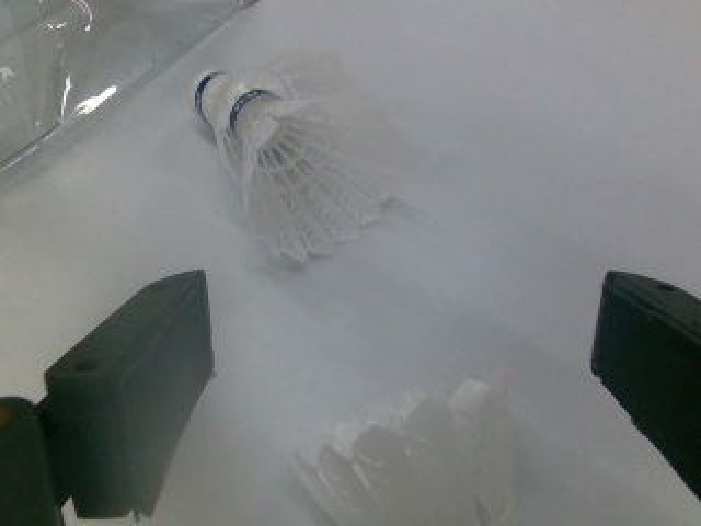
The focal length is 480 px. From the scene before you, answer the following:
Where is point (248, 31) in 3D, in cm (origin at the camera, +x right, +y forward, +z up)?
(-5.7, 26.8, 13.0)

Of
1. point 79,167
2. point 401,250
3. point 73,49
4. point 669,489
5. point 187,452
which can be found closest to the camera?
point 669,489

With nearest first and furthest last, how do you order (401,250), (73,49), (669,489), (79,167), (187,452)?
(669,489), (187,452), (401,250), (79,167), (73,49)

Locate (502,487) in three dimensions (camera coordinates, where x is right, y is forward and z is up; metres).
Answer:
(0.046, 0.141, -0.067)

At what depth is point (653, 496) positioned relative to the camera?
0.135 m

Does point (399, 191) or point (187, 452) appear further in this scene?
point (399, 191)

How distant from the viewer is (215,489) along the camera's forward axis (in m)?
0.153

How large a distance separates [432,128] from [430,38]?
62mm

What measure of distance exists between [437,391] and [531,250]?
64 millimetres

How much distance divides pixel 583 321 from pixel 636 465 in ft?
0.153

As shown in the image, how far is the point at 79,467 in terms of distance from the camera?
0.212ft

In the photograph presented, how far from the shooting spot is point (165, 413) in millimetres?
77

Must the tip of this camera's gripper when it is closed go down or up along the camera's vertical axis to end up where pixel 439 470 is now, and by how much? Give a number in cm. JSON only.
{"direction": "down", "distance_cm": 5.7}

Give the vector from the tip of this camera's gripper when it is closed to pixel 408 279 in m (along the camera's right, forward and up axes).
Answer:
(0.011, 0.067, 0.000)

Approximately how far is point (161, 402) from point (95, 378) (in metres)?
0.015

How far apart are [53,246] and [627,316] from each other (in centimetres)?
22.3

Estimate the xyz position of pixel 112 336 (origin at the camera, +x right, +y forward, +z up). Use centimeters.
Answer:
(-3.7, 7.4, -1.1)

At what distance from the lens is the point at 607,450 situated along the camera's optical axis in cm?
14.2

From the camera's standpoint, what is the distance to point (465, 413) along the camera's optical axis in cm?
15.3

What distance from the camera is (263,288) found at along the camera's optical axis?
187mm

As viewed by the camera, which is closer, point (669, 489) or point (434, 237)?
point (669, 489)

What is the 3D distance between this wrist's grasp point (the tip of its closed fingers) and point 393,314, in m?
0.063

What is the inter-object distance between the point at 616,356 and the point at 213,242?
15.8 cm

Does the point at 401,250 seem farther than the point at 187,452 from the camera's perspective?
Yes

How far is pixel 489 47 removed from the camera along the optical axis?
0.234m

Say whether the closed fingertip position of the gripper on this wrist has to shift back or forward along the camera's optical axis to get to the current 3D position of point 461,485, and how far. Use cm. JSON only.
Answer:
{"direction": "forward", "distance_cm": 3.1}

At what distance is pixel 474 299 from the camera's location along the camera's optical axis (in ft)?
0.563
